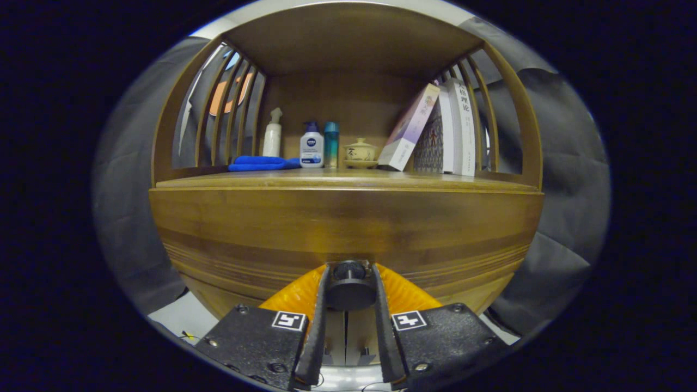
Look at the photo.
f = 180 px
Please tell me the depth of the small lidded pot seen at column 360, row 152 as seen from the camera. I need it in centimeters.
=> About 38.2 cm
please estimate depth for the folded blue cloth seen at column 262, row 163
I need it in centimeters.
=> About 31.6 cm
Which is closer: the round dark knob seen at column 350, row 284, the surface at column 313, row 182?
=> The round dark knob seen at column 350, row 284
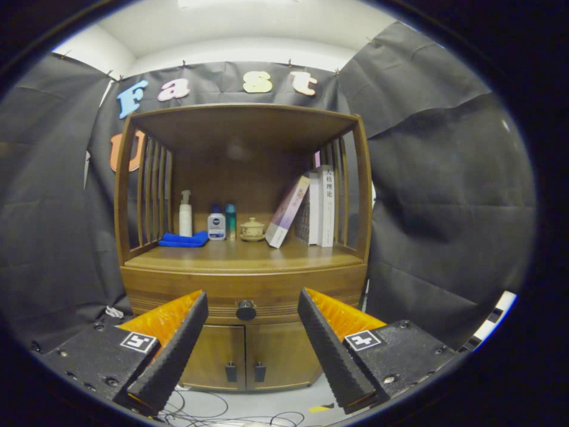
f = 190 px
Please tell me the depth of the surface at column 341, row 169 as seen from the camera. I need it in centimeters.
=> About 55.3 cm
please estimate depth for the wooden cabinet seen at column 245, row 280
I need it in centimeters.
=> About 34.1 cm
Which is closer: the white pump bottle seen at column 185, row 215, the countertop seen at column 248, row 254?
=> The countertop
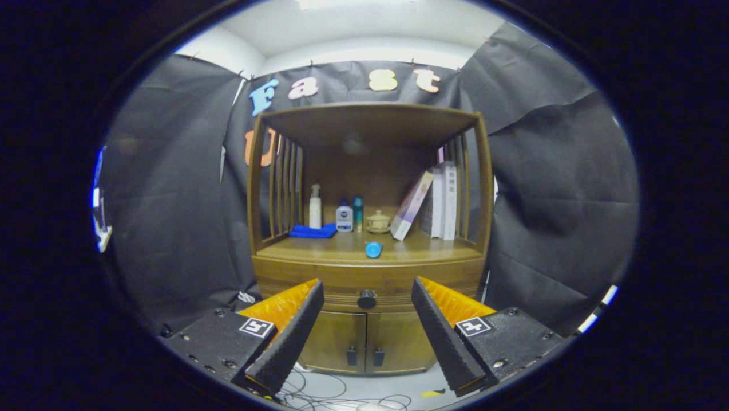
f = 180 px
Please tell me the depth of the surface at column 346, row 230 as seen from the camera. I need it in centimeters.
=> About 66.4 cm
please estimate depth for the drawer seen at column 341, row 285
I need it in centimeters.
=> About 35.3 cm
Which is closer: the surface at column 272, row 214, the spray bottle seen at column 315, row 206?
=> The surface at column 272, row 214
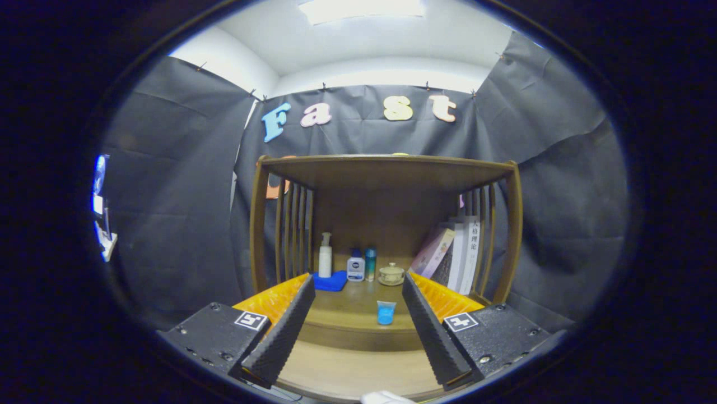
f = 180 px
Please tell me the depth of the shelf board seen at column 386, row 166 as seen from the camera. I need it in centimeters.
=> About 35.0 cm
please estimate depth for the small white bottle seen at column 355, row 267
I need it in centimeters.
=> About 57.2 cm
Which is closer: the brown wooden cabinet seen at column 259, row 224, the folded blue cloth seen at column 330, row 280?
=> The brown wooden cabinet
